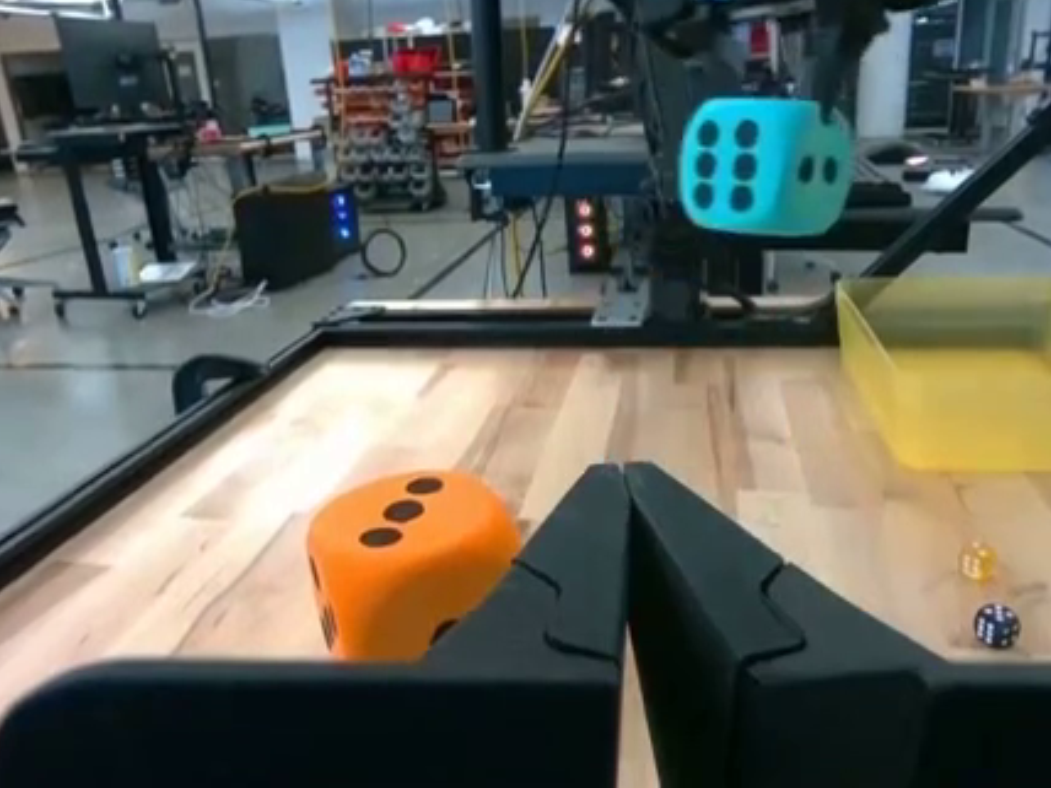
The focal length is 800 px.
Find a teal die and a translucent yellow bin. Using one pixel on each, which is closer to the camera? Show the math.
Teal die: pixel (767, 177), depth: about 46.9 cm
Translucent yellow bin: pixel (973, 347), depth: about 70.4 cm
Compare the depths: 46.9 < 70.4
Answer: teal die
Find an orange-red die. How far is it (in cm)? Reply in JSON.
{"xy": [411, 541], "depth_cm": 31.6}
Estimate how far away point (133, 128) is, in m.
4.072
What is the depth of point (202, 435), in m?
0.626
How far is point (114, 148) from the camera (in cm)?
408.6
